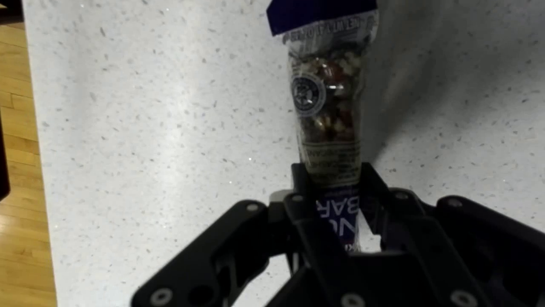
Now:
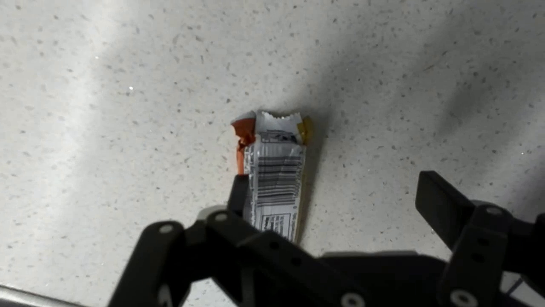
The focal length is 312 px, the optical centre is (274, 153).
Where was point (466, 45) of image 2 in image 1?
out of view
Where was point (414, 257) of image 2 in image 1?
on the gripper
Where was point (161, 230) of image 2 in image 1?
on the gripper
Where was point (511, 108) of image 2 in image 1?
out of view
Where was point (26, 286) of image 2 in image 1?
out of view
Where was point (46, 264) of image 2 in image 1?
out of view
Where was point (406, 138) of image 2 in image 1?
out of view
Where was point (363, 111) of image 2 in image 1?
out of view
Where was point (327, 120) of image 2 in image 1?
out of view
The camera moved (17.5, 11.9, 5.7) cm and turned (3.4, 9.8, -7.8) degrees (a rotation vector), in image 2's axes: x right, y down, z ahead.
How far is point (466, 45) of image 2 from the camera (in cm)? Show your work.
In image 1: out of view, so can't triangulate
Depth by eye ≈ 17.6 cm
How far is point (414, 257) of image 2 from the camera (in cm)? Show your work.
In image 1: it moves with the camera, so can't triangulate
Depth by eye ≈ 9.7 cm
